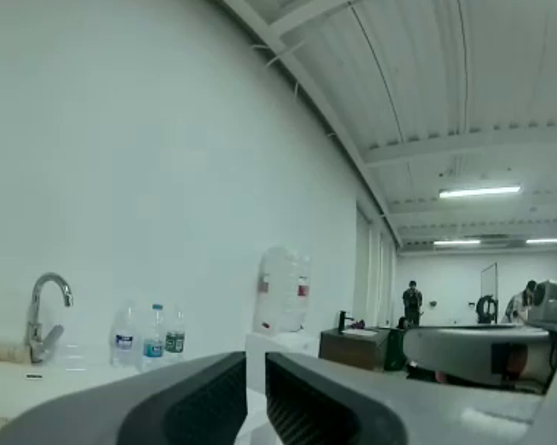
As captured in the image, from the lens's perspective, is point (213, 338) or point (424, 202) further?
point (424, 202)

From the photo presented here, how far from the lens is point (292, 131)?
66.66 inches

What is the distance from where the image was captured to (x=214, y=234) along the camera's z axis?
98.3 cm

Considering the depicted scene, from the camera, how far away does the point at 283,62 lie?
4.898 ft

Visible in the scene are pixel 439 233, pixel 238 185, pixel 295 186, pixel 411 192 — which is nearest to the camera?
pixel 238 185

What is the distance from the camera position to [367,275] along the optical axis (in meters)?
3.757

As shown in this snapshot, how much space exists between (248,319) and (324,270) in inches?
39.21

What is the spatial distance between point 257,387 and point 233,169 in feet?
3.682

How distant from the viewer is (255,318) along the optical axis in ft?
3.681

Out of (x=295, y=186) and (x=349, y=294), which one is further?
(x=349, y=294)

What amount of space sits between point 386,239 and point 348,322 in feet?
10.625

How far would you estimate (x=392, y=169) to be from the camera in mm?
3013

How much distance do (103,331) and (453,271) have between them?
629.6cm

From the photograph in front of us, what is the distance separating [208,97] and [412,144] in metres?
2.363

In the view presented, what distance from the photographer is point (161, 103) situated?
818 millimetres

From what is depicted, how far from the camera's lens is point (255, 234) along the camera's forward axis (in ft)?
3.984

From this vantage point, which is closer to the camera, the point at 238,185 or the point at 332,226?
the point at 238,185

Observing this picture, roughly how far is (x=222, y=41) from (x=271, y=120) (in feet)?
1.996

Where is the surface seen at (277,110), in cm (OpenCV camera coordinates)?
(0.5, -83.0, 156.0)

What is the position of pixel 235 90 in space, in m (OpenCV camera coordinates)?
(-0.242, -0.796, 1.208)

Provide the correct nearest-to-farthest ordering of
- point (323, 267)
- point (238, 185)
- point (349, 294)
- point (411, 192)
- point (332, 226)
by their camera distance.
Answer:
point (238, 185) → point (323, 267) → point (332, 226) → point (349, 294) → point (411, 192)

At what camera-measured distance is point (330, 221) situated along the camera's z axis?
6.851 ft

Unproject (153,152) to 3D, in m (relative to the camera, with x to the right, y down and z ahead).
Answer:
(-0.485, -0.284, 0.776)
